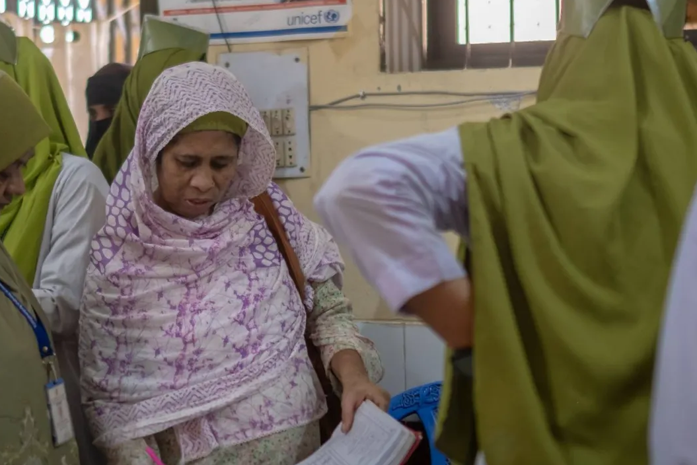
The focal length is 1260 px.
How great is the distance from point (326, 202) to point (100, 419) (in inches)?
43.8

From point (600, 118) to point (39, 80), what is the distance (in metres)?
2.32

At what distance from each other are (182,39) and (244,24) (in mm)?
208

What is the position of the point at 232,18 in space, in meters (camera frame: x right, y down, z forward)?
(-0.34, -0.63, 3.66)

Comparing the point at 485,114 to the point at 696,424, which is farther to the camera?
the point at 485,114

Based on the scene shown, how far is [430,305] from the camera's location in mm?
1485

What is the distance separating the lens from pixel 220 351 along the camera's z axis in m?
2.48

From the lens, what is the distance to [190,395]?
2400 mm

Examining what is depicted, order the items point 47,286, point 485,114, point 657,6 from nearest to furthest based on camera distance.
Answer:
point 657,6 → point 47,286 → point 485,114

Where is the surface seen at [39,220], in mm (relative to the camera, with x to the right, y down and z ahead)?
(-764, -28, 3075)

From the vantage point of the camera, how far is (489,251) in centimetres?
144

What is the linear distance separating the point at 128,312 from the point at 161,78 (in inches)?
19.7

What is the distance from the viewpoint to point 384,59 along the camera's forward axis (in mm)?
3567

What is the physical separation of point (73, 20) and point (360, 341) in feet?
13.1

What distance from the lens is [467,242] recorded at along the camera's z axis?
4.95 ft

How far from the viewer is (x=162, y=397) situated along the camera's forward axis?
7.85 feet

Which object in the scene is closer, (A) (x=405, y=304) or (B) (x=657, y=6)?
(A) (x=405, y=304)

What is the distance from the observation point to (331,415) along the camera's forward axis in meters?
2.78

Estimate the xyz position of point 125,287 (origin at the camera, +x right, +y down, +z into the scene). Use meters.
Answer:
(-0.45, 0.11, 2.51)

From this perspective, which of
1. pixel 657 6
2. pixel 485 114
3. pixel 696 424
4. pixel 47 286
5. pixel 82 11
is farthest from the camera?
pixel 82 11

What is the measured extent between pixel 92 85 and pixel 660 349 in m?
3.10

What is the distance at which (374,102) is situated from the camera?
3551 millimetres

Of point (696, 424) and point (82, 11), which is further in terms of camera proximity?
point (82, 11)
